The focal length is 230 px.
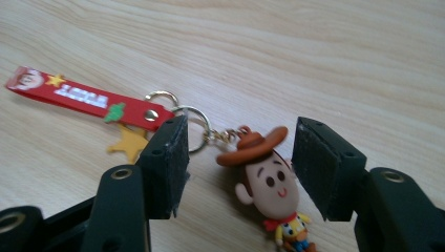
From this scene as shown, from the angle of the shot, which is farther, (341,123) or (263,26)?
(263,26)

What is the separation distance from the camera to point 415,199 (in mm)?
57

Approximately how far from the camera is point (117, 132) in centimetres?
14.3

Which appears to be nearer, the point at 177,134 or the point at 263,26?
the point at 177,134

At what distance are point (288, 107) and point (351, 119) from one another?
4.5 cm

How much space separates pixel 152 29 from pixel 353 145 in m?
0.17

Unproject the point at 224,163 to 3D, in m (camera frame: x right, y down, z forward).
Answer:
(0.001, 0.016, 0.100)

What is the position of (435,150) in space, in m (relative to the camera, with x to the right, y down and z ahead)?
(0.141, 0.016, 0.150)

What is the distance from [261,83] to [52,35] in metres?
0.16

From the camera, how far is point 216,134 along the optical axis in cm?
14.5

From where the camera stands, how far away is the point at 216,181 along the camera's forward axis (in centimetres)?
13.4

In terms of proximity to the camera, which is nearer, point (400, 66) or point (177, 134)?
point (177, 134)

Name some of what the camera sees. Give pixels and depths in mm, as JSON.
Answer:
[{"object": "red strap", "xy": [87, 97], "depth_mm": 147}]

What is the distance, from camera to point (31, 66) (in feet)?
0.53

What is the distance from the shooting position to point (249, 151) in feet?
0.32

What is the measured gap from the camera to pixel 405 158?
0.480 ft

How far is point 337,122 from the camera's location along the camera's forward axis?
15.4 cm

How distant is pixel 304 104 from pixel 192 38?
0.10 metres
